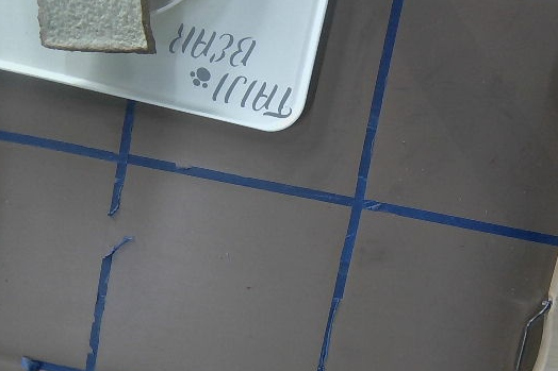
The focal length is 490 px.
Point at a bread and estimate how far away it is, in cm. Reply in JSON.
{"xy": [92, 0], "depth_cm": 43.1}
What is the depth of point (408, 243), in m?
0.51
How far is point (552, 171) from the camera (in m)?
0.49
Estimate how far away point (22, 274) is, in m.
0.52
